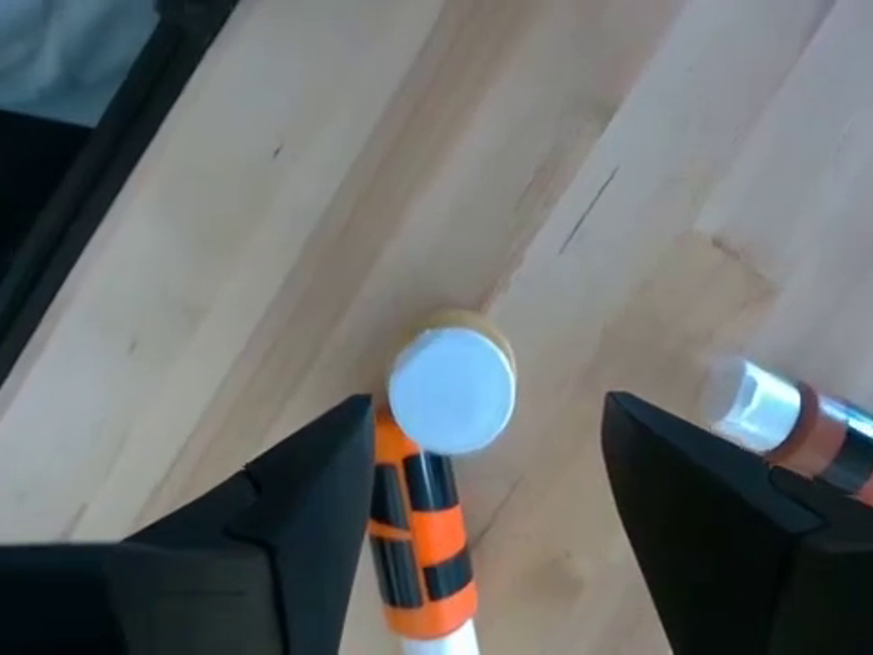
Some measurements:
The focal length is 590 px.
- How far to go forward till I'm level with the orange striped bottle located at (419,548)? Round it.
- About 2 in along the axis.
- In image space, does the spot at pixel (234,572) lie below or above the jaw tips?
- In the photo, the spot at pixel (234,572) is below the jaw tips.
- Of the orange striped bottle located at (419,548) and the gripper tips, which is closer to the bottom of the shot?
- The orange striped bottle located at (419,548) is nearer the bottom of the shot than the gripper tips.
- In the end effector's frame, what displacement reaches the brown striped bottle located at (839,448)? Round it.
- 5 in to the right, 2 in down and 3 in forward.
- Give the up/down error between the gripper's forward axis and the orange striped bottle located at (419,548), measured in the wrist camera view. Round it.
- 3 in down relative to the gripper axis.
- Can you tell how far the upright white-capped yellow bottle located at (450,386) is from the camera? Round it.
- Close to 5 in.
